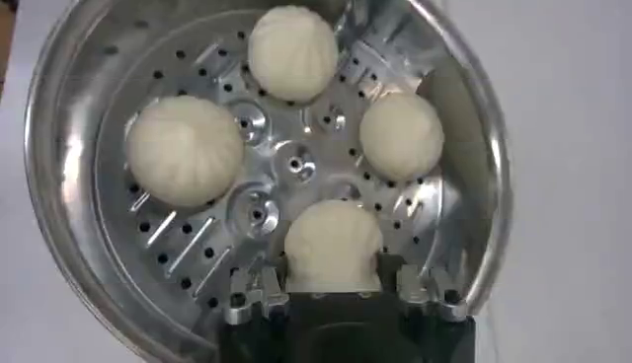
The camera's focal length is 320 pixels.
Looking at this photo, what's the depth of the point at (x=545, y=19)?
402 mm or so.
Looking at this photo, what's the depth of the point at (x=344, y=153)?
272 mm or so.
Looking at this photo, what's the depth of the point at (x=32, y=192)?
145 mm or so.
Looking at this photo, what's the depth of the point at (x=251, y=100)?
261 mm or so.
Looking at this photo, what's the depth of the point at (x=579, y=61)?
404 mm or so.
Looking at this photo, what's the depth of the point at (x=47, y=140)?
157 mm or so.
